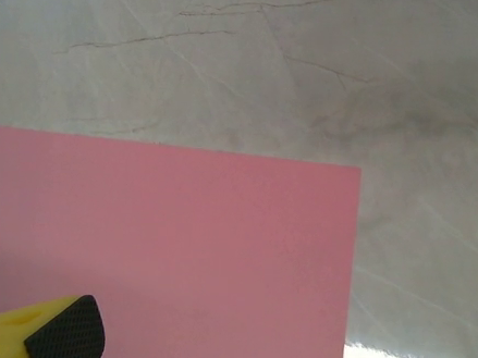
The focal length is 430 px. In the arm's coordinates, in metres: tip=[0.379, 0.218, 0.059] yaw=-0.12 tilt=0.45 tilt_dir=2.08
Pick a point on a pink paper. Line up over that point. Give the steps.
Pink paper: pixel (213, 256)
Where the gripper would land: (337, 251)
Offset right in the picture: about -0.044 m
Offset up in the picture: about -0.005 m
Picture right, in the arm's axes = (cos(yaw), sin(yaw)) = (cos(-0.12), sin(-0.12)) = (0.993, -0.120)
Picture up, in the arm's axes = (-sin(yaw), cos(yaw)) = (0.120, 0.993)
Move = offset right * picture right + offset up * picture up = -0.044 * (0.993, -0.120) + (-0.005) * (0.120, 0.993) = (-0.044, 0.000) m
New position = tip + move = (0.379, 0.218) + (-0.044, 0.000) = (0.335, 0.218) m
Distance to move = sqrt((-0.044)^2 + 0.000^2) = 0.044 m
Lined up before moving (within 0.02 m)? 0.044 >= 0.02, so no
